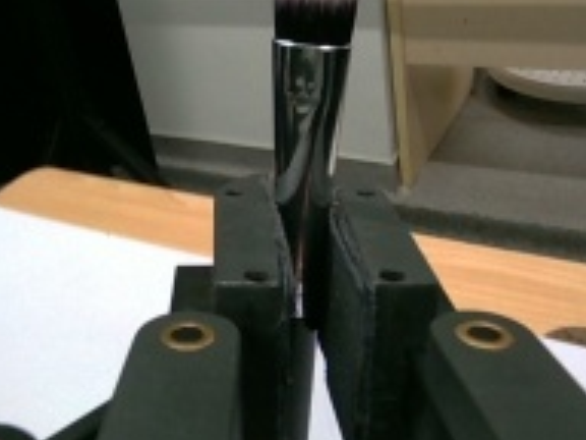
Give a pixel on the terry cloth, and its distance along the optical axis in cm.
Not in this picture
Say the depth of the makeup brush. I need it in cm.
9.0
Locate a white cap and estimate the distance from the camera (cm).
No white cap in this image
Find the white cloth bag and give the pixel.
Not in view
